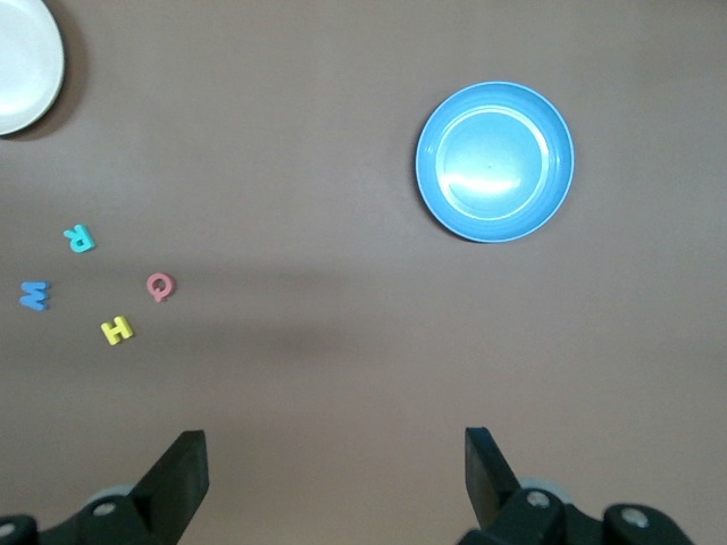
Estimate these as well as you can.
Camera-to-blue plate at pixel column 494, row 162 range (cm)?
56.3
Would you say pixel column 553, row 81 sits under 24 centimetres away from the camera? Answer yes or no.
no
From this vantage point, how far off is pixel column 50, row 87 (cm)?
54.7
